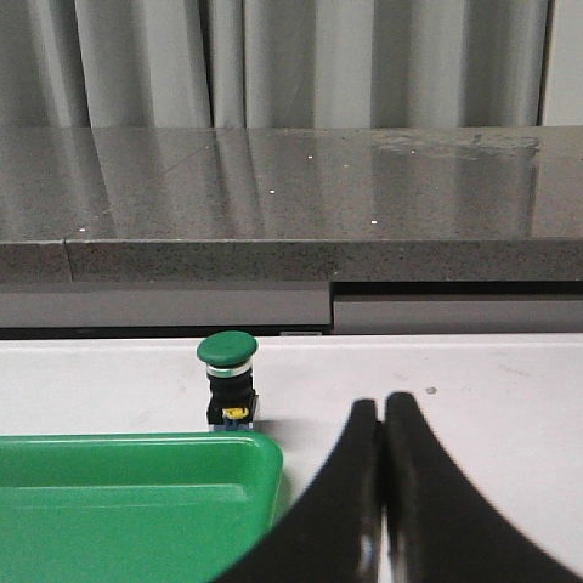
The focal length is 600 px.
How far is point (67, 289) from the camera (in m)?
0.55
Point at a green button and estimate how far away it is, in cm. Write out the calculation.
Pixel: (226, 349)
Edges: (197, 352), (257, 345)
Size in the image = √((257 − 197)² + (352 − 345)²) = 60 px
Physical size ≈ 3.8 cm
Distance = focal length × physical size / size in the image = 600 × 3.8 / 60 = 38.0 cm
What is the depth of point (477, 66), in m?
1.06
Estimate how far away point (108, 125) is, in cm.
108.4
